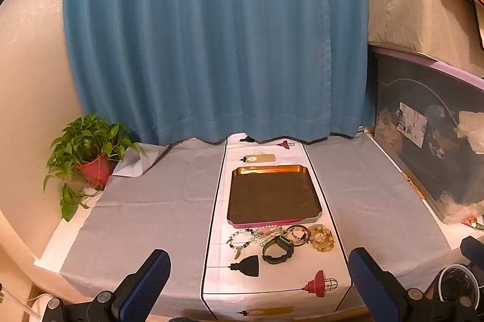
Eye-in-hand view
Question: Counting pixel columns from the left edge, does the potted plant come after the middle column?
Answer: no

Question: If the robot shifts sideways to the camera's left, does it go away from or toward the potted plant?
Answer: toward

